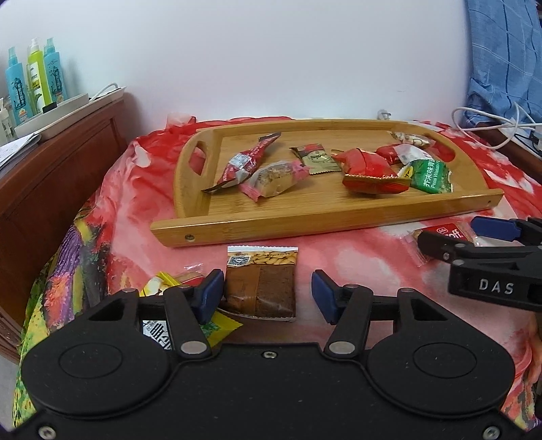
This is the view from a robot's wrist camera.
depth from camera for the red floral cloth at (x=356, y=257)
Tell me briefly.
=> Approximately 7.3 inches.
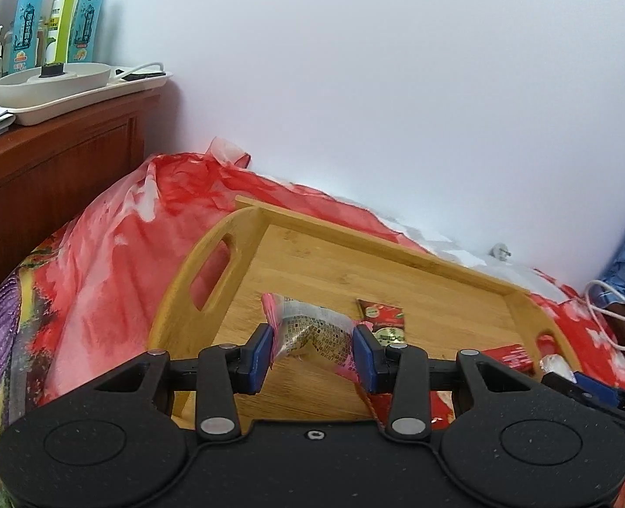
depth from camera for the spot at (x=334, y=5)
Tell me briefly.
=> Approximately 14.5 inches.
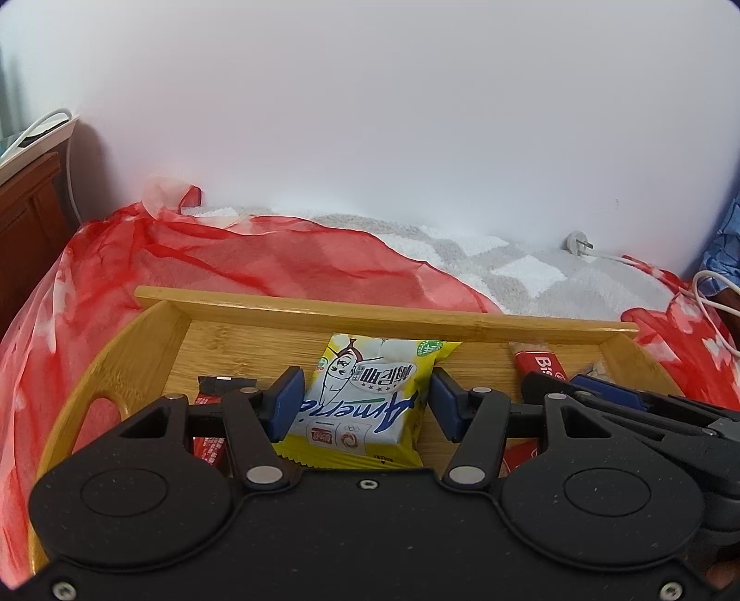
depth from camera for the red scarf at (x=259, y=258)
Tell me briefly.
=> Approximately 10.5 inches.
